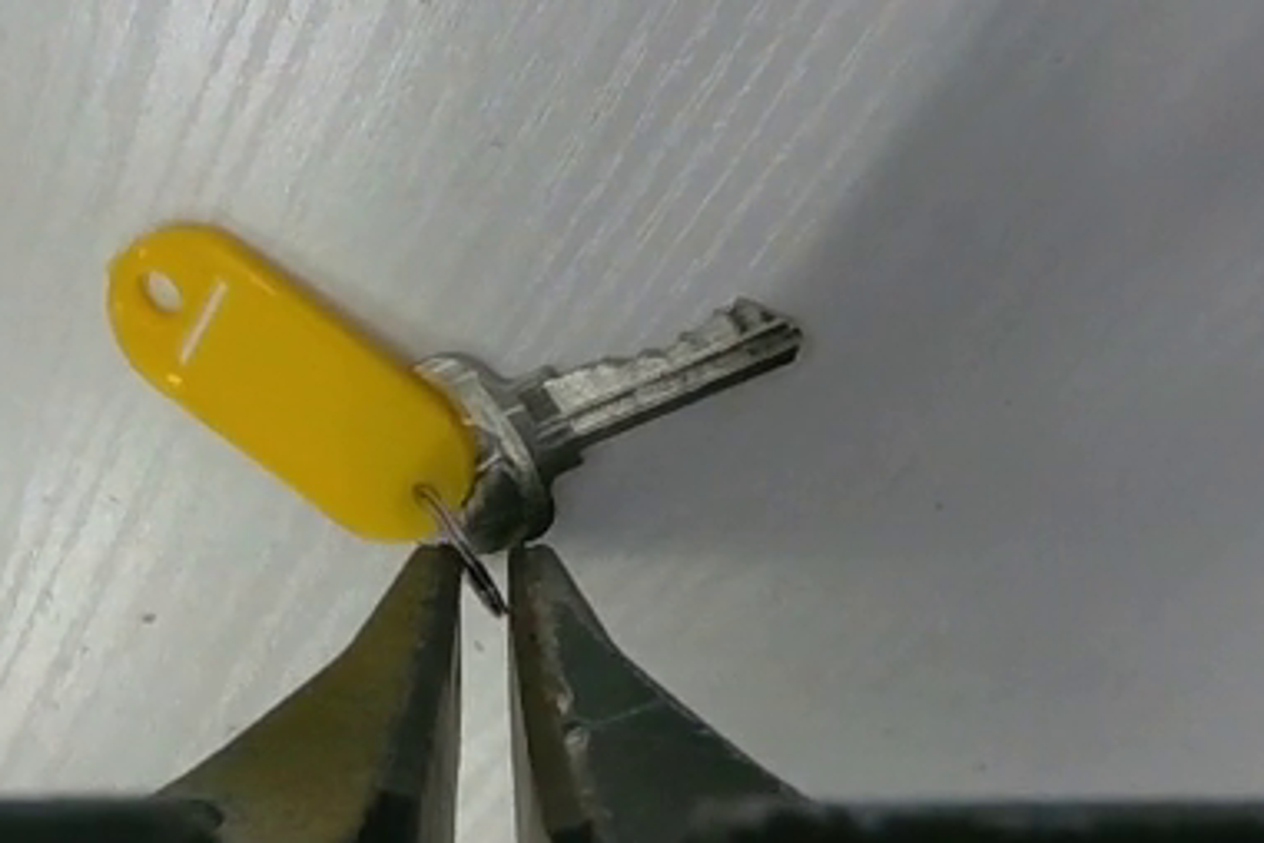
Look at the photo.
Query: Next: overall length of the yellow-capped key seen at <290, 383>. Give it in m.
Result: 0.049 m.
Query: Range to the yellow-capped key seen at <290, 383>? Give it in m.
Result: 0.151 m.
